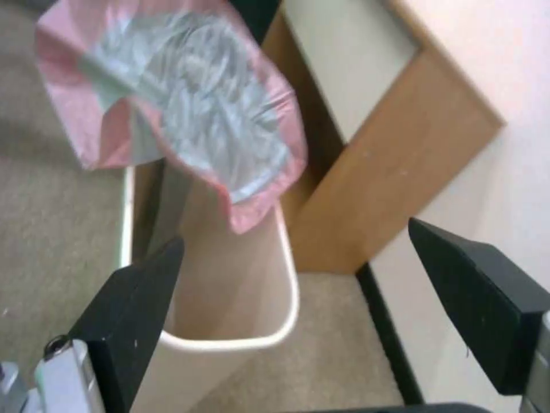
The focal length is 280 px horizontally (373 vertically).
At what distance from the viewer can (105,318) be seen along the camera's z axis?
7.7 centimetres

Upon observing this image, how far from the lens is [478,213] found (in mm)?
576

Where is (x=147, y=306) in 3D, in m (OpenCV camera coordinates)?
(-0.043, 0.025, 0.093)

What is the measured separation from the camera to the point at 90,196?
476 millimetres

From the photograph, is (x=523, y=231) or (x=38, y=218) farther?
(x=523, y=231)

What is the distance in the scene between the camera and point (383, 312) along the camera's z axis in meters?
0.725

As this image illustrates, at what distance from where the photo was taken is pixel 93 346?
0.071 meters

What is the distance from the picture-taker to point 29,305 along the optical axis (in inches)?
14.13

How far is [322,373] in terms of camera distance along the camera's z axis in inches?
22.90

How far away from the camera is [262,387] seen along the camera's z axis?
49.5cm

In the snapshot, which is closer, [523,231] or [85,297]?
[85,297]

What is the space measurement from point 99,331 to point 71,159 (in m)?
0.529

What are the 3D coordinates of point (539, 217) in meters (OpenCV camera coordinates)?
(0.481, 0.014, 0.501)

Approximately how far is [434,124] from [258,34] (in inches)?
19.53

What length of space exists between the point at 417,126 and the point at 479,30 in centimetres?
31.3

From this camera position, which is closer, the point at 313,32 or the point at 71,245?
the point at 71,245

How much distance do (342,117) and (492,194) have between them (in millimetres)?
353
